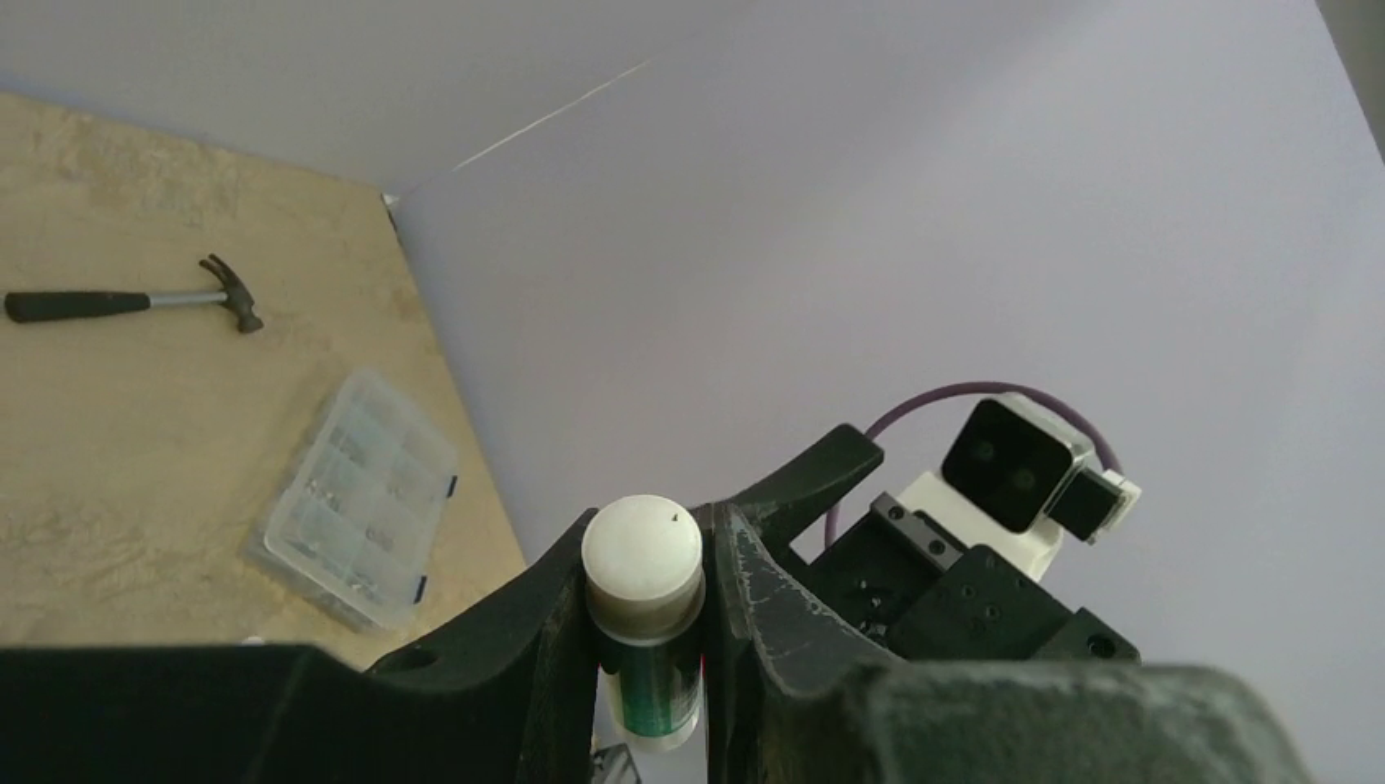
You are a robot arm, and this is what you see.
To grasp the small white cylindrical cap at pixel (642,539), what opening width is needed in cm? That'd be about 1.7 centimeters.
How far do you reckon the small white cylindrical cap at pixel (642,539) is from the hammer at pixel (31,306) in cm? Around 52.6 centimeters.
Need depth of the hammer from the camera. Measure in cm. Approximately 43.0 centimeters.
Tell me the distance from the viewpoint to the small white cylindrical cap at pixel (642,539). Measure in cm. It's about 10.5 centimeters away.
